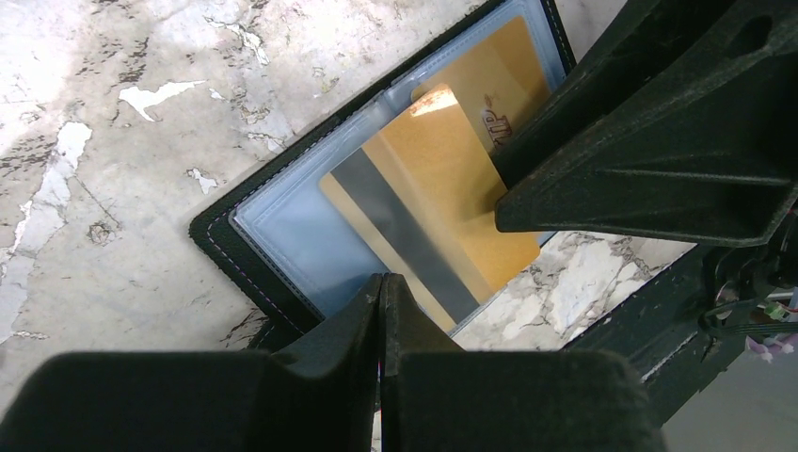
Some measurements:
Input: Measure the sideways offset of the card holder near (225, 225) from the jaws. No need to be exact.
Output: About 5 centimetres to the left, I think.
